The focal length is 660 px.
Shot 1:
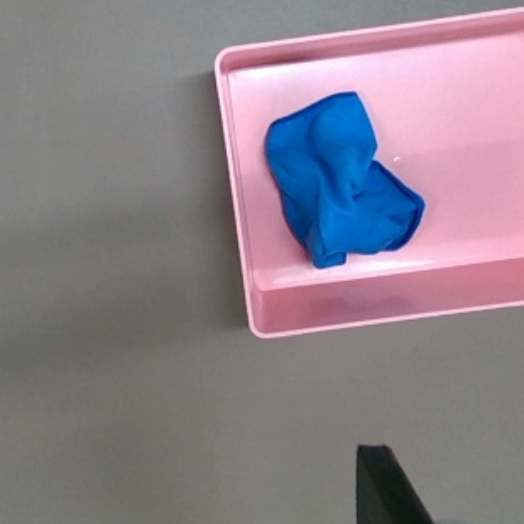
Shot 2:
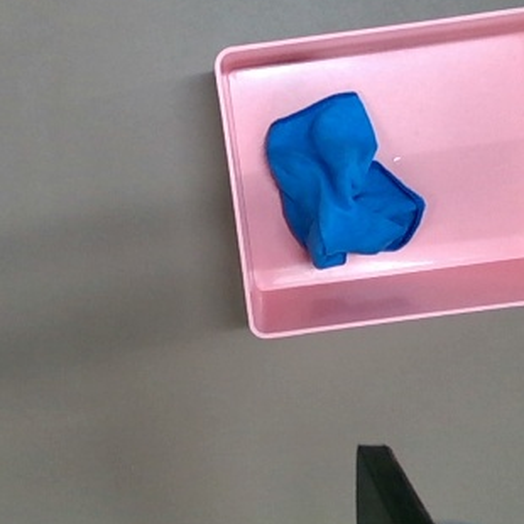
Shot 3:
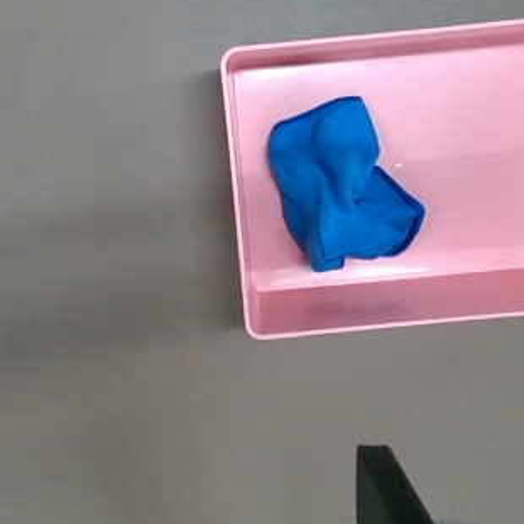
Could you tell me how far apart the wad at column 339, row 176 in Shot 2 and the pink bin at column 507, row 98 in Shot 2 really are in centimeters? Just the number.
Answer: 18.8
